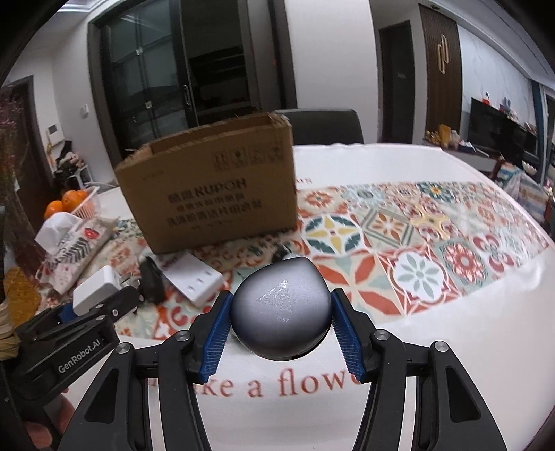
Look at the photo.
Query: How far off is the spot at pixel (x=304, y=160) from whoever took this picture? A rough figure will do. Reply in plain English.
Result: Depth: 21 inches.
Query: Which is more close to camera, the spot at pixel (x=409, y=298) or the spot at pixel (x=321, y=318)? Reply in plain English.
Result: the spot at pixel (x=321, y=318)
Query: Calculate the distance from the spot at pixel (x=304, y=160) to the spot at pixel (x=409, y=298). A rough figure will do. Reply in plain English.
Result: Close to 17 inches.
Query: Please report the distance between the lens and the spot at pixel (x=304, y=178). A rough figure will do. Reply in plain English.
Result: 18 inches, roughly.
Query: I need to know if the spot at pixel (x=361, y=267) is closer than 16 inches to the camera. (Y/N)
Result: Y
